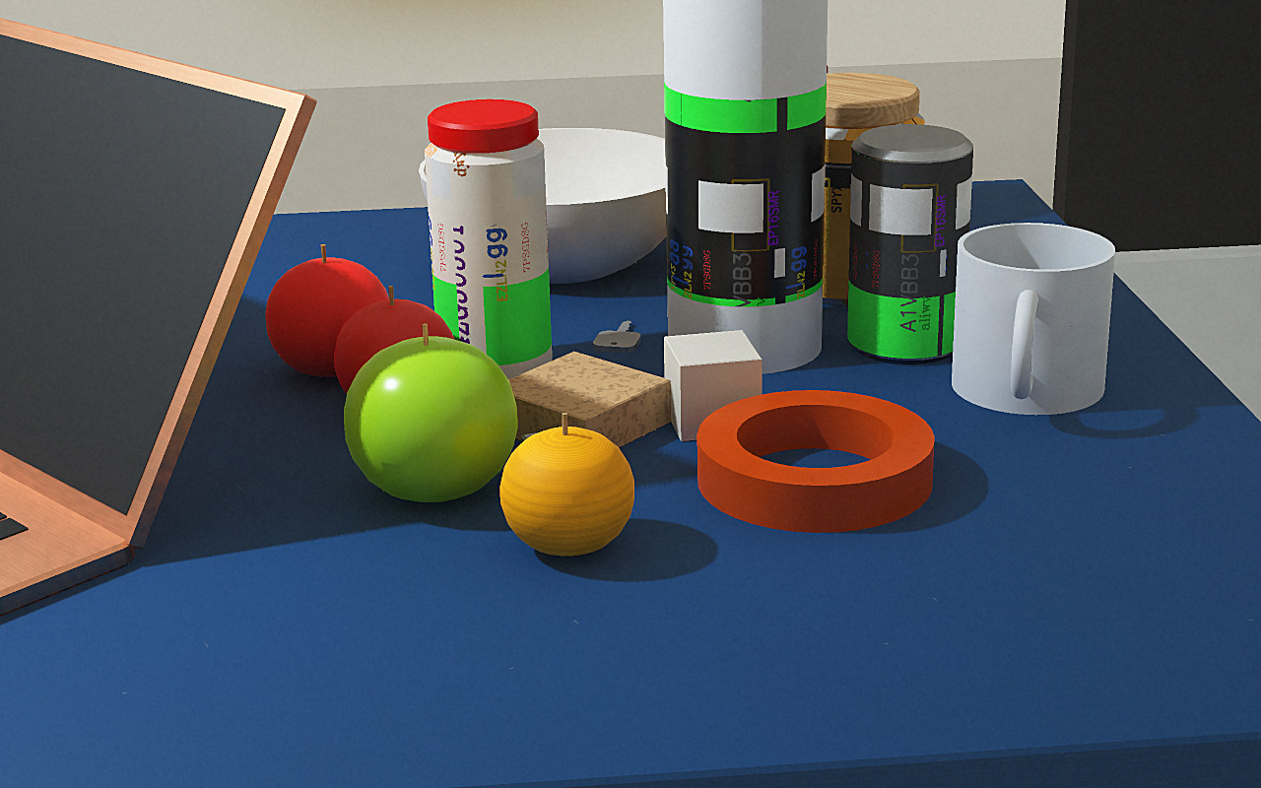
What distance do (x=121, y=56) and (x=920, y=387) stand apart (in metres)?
0.452

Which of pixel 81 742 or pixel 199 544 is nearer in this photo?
pixel 81 742

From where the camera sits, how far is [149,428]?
897 mm

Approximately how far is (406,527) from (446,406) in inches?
2.48

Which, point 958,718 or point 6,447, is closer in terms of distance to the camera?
point 958,718

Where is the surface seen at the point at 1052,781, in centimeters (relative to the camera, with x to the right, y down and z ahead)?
(15.9, 14.6, 74.2)

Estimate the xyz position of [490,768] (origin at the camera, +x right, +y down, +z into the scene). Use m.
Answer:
(-0.052, 0.140, 0.731)

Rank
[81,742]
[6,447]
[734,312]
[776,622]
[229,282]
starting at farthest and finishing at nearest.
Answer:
[734,312] → [6,447] → [229,282] → [776,622] → [81,742]

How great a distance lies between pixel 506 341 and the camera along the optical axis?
1055 mm

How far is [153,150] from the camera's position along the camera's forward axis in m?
0.951

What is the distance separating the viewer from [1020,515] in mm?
918

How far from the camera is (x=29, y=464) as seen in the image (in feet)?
3.101

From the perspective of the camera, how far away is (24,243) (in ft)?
3.269

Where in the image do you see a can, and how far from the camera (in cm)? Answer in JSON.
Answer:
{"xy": [906, 240], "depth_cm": 106.4}

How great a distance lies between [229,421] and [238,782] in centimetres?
34.7

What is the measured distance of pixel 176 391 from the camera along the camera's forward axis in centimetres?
89.3

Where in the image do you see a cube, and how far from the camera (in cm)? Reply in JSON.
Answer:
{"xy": [708, 375], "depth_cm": 99.3}

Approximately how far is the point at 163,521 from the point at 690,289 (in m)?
0.318

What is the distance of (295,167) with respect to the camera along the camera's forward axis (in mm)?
4805
